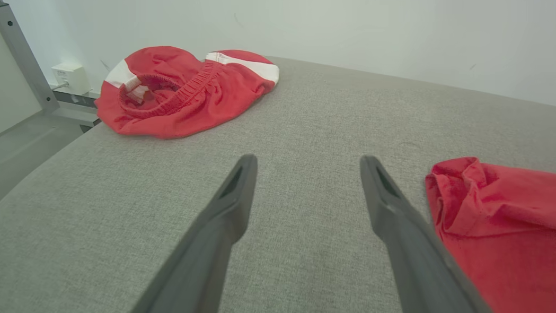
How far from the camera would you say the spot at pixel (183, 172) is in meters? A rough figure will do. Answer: 0.25 m
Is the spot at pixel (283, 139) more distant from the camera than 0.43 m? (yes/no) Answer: No
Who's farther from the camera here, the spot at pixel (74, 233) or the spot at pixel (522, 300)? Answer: The spot at pixel (74, 233)
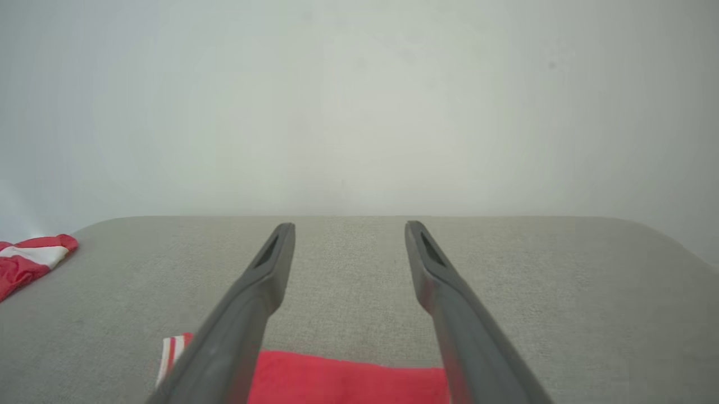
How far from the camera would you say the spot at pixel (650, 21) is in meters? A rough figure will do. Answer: 0.40 m
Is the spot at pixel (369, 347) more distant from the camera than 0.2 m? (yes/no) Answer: Yes
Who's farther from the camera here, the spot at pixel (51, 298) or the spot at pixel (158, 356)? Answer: The spot at pixel (51, 298)
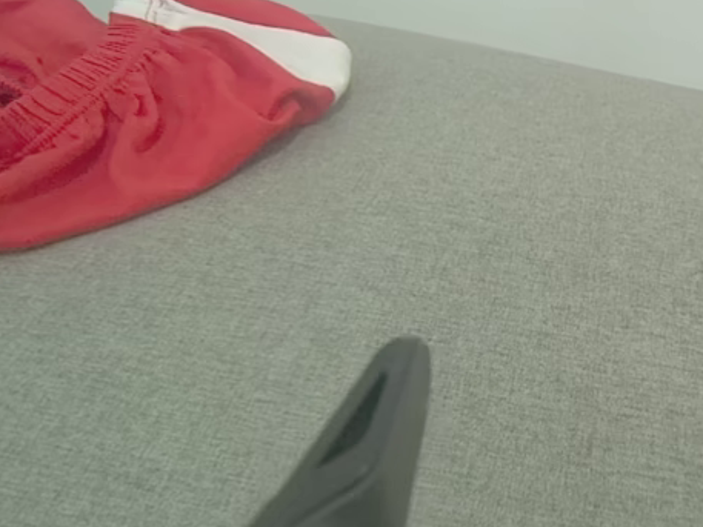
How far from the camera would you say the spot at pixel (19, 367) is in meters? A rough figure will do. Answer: 0.25 m
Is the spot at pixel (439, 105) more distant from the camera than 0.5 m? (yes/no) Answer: No
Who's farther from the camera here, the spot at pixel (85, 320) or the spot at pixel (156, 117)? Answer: The spot at pixel (156, 117)
